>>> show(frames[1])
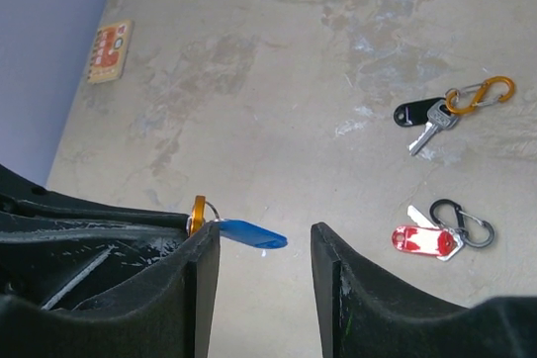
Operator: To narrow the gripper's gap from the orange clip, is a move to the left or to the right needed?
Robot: Right
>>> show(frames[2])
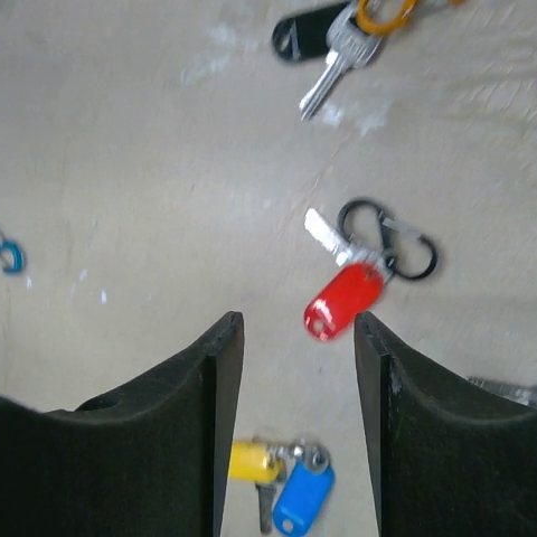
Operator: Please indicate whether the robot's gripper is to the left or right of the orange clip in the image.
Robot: Left
